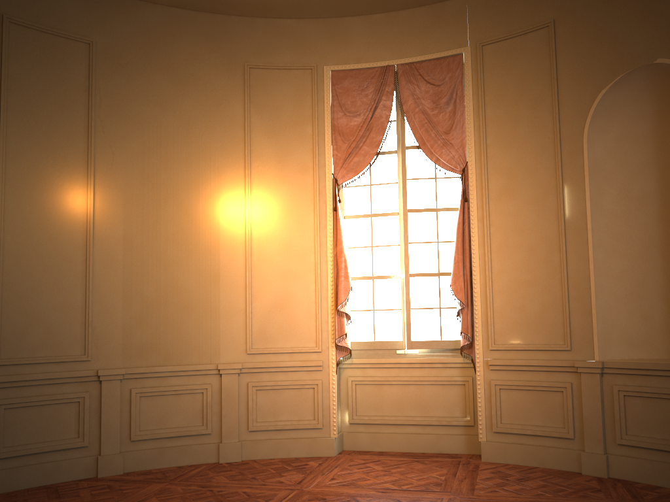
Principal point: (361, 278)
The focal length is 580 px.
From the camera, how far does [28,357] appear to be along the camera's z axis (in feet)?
15.2

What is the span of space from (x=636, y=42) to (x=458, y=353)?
297 cm

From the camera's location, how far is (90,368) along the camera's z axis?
4.91 metres

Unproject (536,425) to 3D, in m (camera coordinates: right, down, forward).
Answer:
(1.47, 1.25, 4.88)

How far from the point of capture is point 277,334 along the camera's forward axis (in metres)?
5.49

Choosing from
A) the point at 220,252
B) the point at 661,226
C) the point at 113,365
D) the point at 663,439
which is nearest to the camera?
the point at 663,439

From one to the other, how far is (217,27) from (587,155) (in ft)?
12.0

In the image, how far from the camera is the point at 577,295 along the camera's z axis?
4.73m

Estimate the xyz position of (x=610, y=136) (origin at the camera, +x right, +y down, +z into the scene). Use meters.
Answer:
(2.07, -1.18, 4.84)

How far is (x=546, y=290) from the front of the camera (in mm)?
4895

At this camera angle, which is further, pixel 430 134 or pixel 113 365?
pixel 430 134

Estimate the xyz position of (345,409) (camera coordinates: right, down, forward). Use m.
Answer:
(-0.16, 1.30, 5.70)

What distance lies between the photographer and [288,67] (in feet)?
18.7

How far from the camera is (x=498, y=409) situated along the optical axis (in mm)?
5042

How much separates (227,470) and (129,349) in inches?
53.3

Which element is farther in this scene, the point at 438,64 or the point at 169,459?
the point at 438,64

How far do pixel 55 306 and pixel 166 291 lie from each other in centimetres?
90

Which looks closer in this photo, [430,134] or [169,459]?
[169,459]

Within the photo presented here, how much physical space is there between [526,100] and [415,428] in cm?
316

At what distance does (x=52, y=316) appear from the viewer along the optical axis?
4.77 metres

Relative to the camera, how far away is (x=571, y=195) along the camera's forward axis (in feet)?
15.7

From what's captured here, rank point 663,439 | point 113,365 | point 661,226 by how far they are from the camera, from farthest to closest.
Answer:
point 113,365 > point 661,226 > point 663,439

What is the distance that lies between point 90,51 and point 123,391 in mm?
2995
